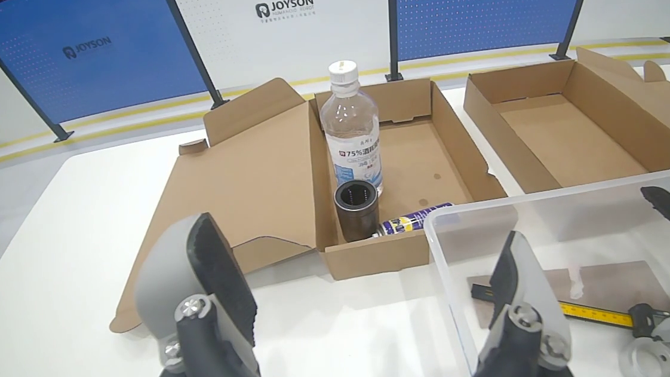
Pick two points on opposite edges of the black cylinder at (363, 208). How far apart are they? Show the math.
True size: about 4.8 cm
Edge pixels: (337, 214), (378, 205)
Size in pixels = sqrt((378 - 337)^2 + (214 - 205)^2) = 42 px
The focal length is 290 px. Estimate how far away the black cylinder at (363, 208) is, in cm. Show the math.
Distance from the camera = focal length * true size / size in pixels = 290 * 4.8 / 42 = 33.1 cm
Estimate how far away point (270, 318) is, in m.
0.32
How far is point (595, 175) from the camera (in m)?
0.41
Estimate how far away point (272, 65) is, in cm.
222.3
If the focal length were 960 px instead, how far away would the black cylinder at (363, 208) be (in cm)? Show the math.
Distance from the camera = focal length * true size / size in pixels = 960 * 4.8 / 42 = 109.7 cm
